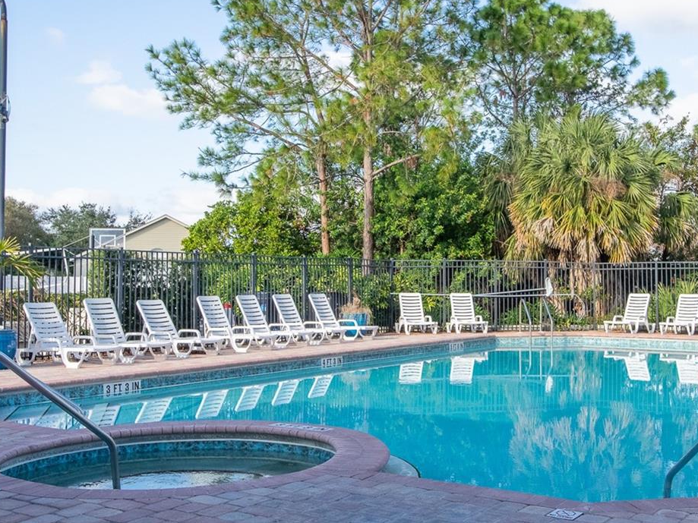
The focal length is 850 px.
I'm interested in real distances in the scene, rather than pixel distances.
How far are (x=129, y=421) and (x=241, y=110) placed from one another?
1284 centimetres

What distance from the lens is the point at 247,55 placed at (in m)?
20.8

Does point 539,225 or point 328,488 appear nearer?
point 328,488

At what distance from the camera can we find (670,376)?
12.4 metres

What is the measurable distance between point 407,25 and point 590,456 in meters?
15.2

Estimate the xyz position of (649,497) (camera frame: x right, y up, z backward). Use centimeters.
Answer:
(213, -167, -587)

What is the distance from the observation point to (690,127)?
24498mm

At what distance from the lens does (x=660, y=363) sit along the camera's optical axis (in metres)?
13.9

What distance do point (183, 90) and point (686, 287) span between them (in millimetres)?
12542

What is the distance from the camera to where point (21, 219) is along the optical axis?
51531 mm

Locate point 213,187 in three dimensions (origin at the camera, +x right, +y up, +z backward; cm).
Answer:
(-331, 184, -2120)

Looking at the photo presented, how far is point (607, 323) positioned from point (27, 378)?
15.9m

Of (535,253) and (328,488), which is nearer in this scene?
(328,488)

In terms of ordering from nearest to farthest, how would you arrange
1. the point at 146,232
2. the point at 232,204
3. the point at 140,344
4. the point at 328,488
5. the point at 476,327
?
the point at 328,488, the point at 140,344, the point at 476,327, the point at 232,204, the point at 146,232

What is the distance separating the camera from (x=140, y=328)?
50.0 feet

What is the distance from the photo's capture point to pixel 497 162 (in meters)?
21.3

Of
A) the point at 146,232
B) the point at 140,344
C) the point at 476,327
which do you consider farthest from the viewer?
the point at 146,232

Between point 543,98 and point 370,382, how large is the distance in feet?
51.6

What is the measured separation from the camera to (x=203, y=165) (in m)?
21.0

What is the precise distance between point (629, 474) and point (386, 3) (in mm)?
16286

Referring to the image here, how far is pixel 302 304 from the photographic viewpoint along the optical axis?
17.5m

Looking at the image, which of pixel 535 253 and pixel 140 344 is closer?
pixel 140 344

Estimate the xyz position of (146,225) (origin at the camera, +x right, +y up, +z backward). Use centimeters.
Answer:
(-899, 161, -3871)
